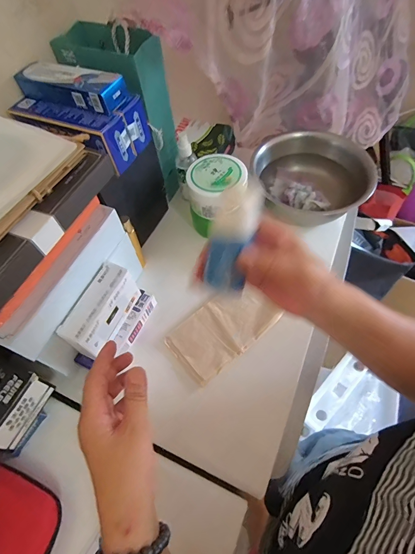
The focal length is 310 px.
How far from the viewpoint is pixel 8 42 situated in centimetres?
37.4

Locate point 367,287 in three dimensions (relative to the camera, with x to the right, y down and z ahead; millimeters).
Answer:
(517, 33, 993)

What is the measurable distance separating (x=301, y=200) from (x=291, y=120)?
153mm

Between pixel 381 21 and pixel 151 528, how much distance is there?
89.8cm

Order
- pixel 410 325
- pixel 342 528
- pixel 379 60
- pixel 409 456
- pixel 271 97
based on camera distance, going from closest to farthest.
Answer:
pixel 409 456
pixel 410 325
pixel 342 528
pixel 271 97
pixel 379 60

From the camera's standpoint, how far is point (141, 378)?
0.931ft

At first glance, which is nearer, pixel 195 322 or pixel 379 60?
pixel 195 322

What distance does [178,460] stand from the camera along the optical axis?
1.283 feet

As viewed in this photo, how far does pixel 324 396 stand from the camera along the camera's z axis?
1.042 m

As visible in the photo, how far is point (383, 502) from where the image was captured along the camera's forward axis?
0.757 feet

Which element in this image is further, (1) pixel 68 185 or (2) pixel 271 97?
(2) pixel 271 97

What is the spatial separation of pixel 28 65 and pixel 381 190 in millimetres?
1177

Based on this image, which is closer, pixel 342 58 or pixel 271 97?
pixel 342 58

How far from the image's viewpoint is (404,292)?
162.8 cm

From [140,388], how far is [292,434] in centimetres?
24.9

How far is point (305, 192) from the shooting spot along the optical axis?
1.785ft

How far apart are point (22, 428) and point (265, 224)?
1.176 ft

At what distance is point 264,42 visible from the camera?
369 mm

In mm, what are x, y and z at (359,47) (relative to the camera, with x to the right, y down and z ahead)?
(293, -444, 593)

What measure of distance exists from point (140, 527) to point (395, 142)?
1588 millimetres

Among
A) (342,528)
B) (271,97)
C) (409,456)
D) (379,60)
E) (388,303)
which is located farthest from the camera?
(388,303)

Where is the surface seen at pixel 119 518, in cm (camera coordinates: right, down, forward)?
(-6.6, 18.2, 23.1)

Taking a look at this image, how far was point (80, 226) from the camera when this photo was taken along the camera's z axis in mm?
385
